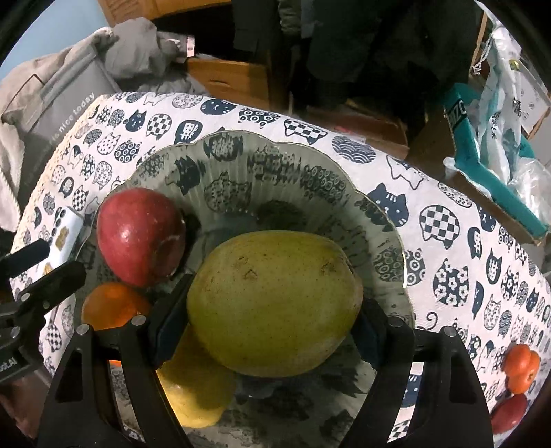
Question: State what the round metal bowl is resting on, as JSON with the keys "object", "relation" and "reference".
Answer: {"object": "round metal bowl", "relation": "on", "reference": "cat-print cloth"}

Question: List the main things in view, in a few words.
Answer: fruit, metal bowl, cat-print cloth, black gripper fingers

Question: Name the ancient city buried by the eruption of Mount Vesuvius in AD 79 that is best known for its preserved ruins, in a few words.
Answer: Pompeii

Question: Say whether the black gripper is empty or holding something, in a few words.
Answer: holding something

Question: Depth estimate for the red apple at 139,236, please. I need it in inches.
Answer: 4.4 in.

